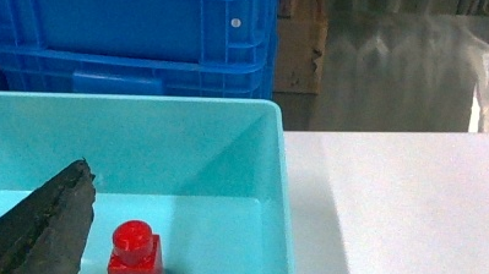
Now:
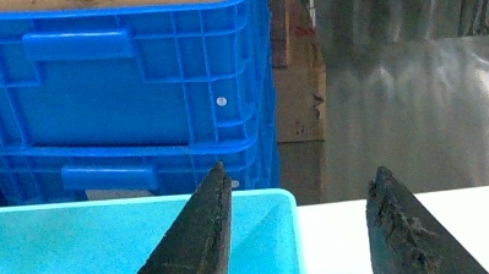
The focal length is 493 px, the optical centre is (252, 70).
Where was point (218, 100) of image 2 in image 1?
[233, 21]
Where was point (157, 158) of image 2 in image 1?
[166, 71]
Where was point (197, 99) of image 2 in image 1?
[213, 17]
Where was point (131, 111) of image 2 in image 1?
[147, 24]
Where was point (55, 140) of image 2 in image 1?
[69, 44]
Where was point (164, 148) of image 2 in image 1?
[174, 64]
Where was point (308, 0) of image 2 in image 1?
out of view
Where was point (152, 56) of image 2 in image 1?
out of view
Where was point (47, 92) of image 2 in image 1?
out of view
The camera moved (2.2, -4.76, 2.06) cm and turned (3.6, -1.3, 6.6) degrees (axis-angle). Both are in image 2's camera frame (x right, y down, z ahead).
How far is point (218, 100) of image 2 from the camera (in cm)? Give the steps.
Same point in image 1: (233, 21)
Lens distortion: small
Without the rotation = (233, 21) rotated by (-3.6, 1.3, -6.6) degrees = (241, 54)
Parallax in y = 54 - 100 = -46 px
Pixels from centre = 54 - 70 = -16 px
Depth = (focal length * move down - pixels from centre * move ahead) / parallax = (493 * (-4.76) - (-16) * 2.06) / (-46) = (-2346.68 - (-32.96)) / (-46) = -2313.72 / (-46) = 50.3 cm
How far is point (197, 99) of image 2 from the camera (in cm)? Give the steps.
Same point in image 1: (213, 17)
Lens distortion: small
Without the rotation = (213, 17) rotated by (-3.6, 1.3, -6.6) degrees = (220, 52)
Parallax in y = 52 - 99 = -47 px
Pixels from centre = 52 - 70 = -18 px
Depth = (focal length * move down - pixels from centre * move ahead) / parallax = (493 * (-4.76) - (-18) * 2.06) / (-47) = (-2346.68 - (-37.08)) / (-47) = -2309.6 / (-47) = 49.1 cm
